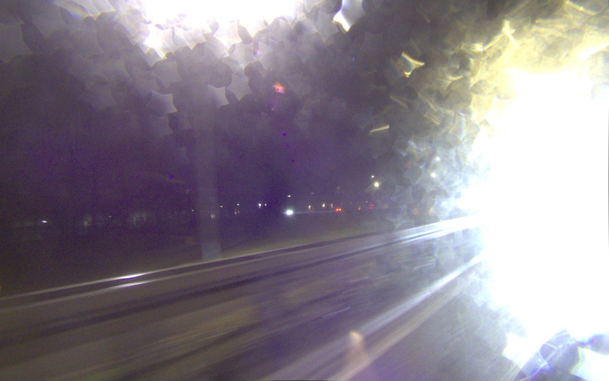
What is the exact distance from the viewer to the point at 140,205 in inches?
1534

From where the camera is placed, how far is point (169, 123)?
73.5m

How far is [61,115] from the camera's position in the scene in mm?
54389

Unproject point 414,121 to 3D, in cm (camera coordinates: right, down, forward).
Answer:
(1165, -644, 3212)

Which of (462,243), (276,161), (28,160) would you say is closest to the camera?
(462,243)

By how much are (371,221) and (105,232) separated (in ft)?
131

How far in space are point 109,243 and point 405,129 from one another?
35.8 metres

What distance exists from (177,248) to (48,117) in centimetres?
5291

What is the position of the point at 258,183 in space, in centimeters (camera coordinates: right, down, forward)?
(-998, -66, 7502)

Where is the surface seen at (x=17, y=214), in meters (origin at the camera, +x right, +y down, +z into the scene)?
(-26.80, 2.54, 29.80)

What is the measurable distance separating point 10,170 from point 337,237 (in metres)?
34.9

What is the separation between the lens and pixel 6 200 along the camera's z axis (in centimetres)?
2975

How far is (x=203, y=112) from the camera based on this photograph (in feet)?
22.8

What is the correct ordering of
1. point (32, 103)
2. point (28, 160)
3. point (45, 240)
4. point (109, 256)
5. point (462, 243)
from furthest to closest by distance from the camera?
1. point (32, 103)
2. point (45, 240)
3. point (28, 160)
4. point (109, 256)
5. point (462, 243)

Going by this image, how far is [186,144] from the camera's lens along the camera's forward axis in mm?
78903

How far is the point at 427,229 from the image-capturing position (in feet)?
20.0

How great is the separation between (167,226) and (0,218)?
104 feet

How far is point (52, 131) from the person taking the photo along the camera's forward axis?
5364 centimetres

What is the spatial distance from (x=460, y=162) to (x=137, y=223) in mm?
71446

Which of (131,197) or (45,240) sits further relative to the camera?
(131,197)

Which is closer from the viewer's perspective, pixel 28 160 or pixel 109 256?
pixel 109 256

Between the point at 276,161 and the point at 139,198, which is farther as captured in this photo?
the point at 276,161

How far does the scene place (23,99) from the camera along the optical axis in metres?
48.4
